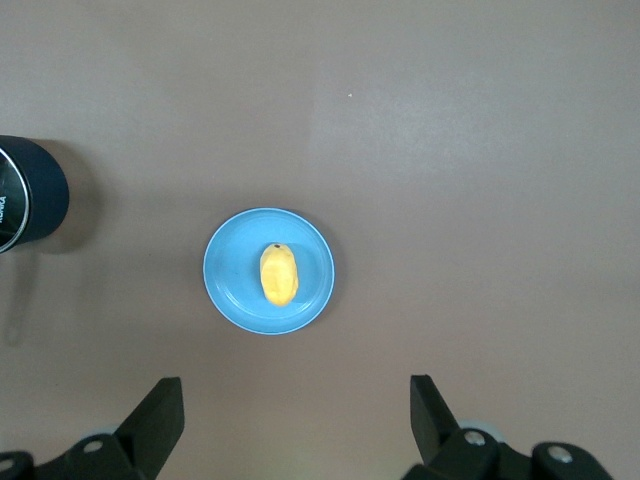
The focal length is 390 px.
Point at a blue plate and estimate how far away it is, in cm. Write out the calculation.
Pixel: (236, 247)
Endpoints: (223, 224), (315, 317)
Apparent size = √((315 − 223)² + (317 − 224)²) = 131 px
Real size ≈ 19.7 cm
Distance = focal length × real size ÷ apparent size = 390 × 19.7 ÷ 131 = 58.6 cm
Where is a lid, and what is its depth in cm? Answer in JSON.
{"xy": [14, 197], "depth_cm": 50.5}
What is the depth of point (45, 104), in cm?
56.3
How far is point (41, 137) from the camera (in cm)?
57.3
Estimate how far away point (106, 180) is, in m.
0.583
